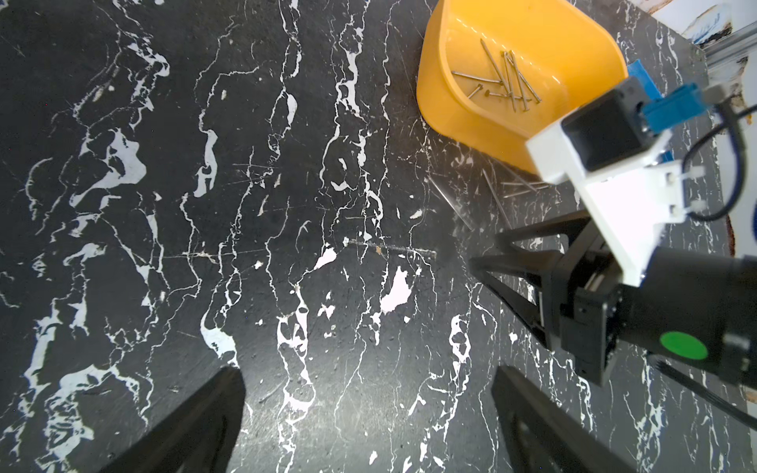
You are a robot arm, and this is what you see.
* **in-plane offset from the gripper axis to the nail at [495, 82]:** Right: 14.8cm, up: 9.3cm.
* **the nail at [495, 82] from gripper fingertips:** 33.6cm.
